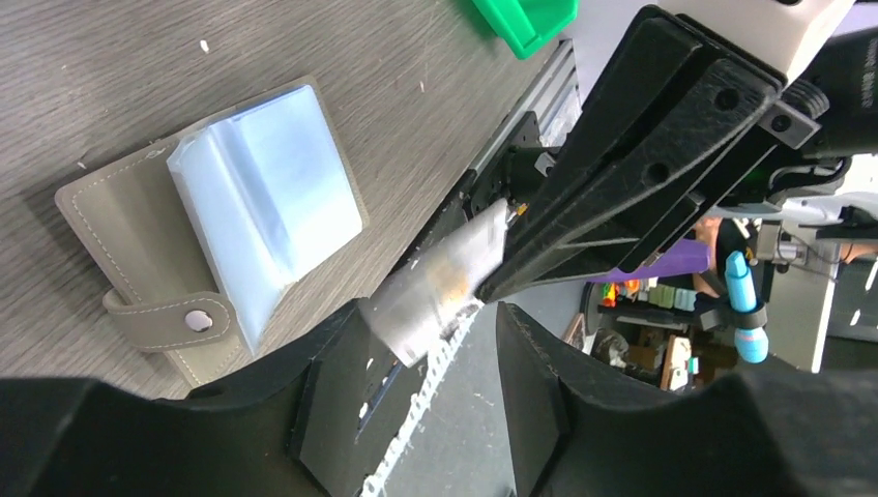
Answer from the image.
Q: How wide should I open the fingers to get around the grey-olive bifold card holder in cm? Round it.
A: 10
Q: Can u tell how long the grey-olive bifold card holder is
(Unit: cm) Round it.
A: 15
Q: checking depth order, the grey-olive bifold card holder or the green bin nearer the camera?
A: grey-olive bifold card holder
